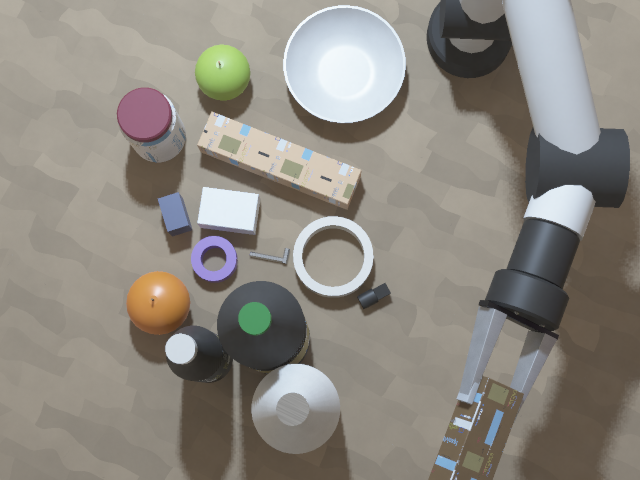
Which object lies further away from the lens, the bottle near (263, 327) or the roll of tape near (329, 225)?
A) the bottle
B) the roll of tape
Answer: B
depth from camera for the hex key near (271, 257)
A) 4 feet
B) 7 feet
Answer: A
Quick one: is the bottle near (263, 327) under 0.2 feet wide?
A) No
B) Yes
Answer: A
